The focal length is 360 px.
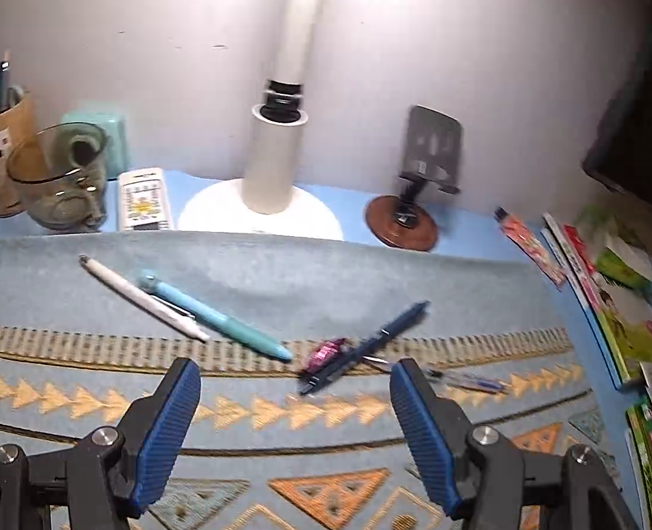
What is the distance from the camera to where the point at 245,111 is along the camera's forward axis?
348 mm

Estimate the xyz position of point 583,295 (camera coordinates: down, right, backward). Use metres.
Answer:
(0.040, 0.359, -0.408)

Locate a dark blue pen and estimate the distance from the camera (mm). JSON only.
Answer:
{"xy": [366, 350], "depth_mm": 278}

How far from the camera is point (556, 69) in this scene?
1.054ft

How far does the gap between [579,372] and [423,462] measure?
1.230 ft

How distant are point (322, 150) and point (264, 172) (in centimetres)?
10.2

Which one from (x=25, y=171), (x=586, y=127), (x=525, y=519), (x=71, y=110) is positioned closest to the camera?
(x=525, y=519)

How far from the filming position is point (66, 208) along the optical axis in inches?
10.17

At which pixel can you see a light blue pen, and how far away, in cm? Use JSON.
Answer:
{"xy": [216, 318], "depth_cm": 26.3}

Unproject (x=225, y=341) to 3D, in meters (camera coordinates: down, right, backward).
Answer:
(0.058, -0.076, -0.264)

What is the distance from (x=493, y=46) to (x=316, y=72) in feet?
0.640

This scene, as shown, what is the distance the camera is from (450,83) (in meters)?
0.341

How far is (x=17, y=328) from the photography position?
0.213 m

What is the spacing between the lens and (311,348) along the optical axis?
0.911ft

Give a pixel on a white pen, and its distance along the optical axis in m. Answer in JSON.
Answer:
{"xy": [145, 300], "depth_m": 0.260}

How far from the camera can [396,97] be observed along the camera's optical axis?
350 mm

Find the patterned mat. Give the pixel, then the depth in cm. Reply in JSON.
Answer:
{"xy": [246, 454], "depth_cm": 21.3}

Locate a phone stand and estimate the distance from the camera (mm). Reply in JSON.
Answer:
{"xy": [414, 194], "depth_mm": 401}

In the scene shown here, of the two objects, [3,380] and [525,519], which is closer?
[3,380]

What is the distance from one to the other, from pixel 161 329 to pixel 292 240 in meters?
0.136

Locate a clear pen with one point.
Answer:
(467, 381)

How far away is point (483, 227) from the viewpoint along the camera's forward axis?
18.23 inches

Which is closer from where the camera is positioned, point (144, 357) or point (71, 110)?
point (144, 357)
